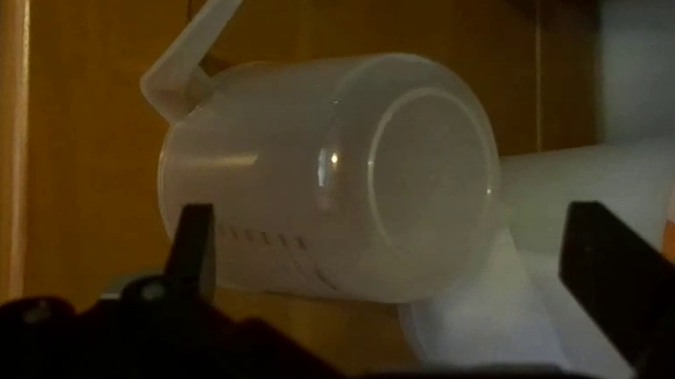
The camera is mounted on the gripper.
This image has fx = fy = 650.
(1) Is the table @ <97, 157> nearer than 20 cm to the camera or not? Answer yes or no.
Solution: No.
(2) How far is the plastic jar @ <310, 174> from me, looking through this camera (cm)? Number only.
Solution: 22.4
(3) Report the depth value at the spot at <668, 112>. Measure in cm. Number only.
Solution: 55.3
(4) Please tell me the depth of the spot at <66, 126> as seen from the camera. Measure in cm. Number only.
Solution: 28.8
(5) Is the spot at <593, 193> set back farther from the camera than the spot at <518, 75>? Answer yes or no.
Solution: No.
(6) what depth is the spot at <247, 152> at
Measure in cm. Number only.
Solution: 24.5
